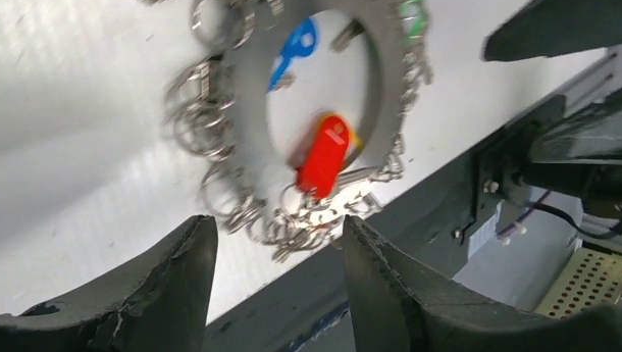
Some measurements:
pixel [332, 195] distance to camera:
25.9 centimeters
pixel [455, 26] camera depth:
32.0 centimeters
additional distance pixel [327, 84] beyond pixel [423, 337]:
17.9 centimeters
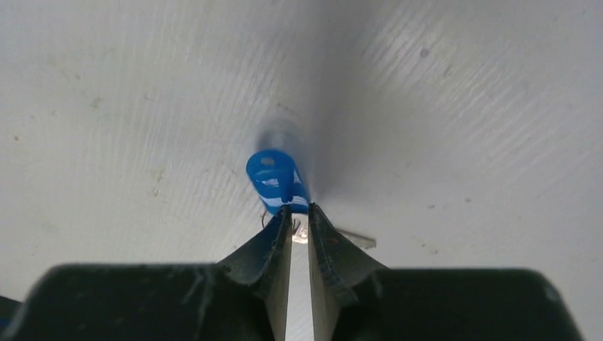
pixel [378, 28] distance to camera:
10.5 centimeters
pixel [423, 241] camera depth:
16.5 centimeters
additional distance pixel [301, 55] beyond pixel [192, 301]:
8.2 centimeters
